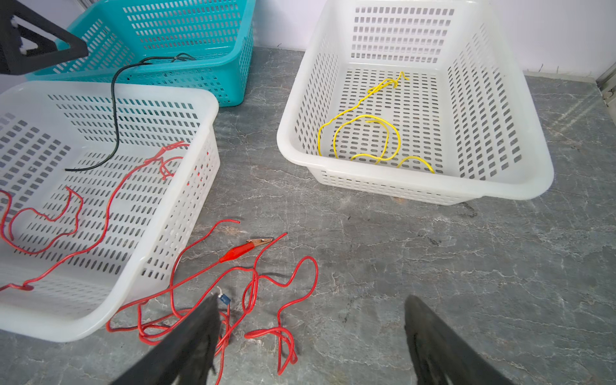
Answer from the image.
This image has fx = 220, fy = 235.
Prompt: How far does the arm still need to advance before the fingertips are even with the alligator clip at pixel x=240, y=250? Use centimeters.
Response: Approximately 14.4 cm

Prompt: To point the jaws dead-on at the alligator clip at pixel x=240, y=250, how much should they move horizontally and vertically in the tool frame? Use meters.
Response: Left by 0.085 m and down by 0.101 m

